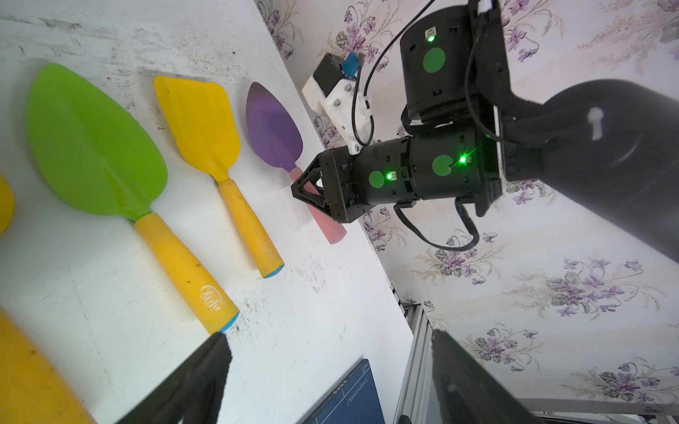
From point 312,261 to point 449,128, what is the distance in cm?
22.9

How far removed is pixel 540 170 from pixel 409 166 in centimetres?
8.5

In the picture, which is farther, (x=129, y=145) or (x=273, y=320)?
(x=273, y=320)

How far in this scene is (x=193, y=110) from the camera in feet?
0.794

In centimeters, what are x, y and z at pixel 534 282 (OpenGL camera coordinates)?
(38.2, -13.2, -45.7)

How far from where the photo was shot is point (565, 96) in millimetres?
144

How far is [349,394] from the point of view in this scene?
0.978 feet

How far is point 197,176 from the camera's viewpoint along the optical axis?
24.2 centimetres

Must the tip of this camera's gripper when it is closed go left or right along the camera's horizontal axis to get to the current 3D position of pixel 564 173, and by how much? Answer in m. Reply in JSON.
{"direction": "right", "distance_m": 0.131}

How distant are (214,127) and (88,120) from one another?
0.099m

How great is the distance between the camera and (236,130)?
0.910 feet

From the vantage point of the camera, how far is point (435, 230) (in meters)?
0.498

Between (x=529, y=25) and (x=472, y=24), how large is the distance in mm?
292

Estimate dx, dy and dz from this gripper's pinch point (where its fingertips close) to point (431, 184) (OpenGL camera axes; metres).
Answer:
(0.076, 0.068, -0.094)

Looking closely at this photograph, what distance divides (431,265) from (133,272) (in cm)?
51.0

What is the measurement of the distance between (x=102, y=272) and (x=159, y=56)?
0.682ft

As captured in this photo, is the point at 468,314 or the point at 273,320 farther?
the point at 468,314

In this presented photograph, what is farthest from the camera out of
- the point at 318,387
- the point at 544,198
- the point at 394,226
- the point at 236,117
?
the point at 394,226

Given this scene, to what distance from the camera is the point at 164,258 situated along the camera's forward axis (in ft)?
0.608

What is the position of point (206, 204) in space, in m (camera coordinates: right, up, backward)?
(-0.130, 0.004, -0.240)

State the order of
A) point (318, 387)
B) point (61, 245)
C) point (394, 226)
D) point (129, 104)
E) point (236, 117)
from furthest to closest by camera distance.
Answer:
1. point (394, 226)
2. point (236, 117)
3. point (318, 387)
4. point (129, 104)
5. point (61, 245)

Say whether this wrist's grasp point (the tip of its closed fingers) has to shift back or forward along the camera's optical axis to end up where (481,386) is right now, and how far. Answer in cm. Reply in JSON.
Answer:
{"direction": "back", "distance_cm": 2.7}

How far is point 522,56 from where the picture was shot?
0.356 metres

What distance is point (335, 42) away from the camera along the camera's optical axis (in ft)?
1.487

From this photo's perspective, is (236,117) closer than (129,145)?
No

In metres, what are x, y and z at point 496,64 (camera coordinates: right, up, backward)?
(0.107, 0.091, -0.158)

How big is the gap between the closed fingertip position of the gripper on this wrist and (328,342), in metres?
0.241
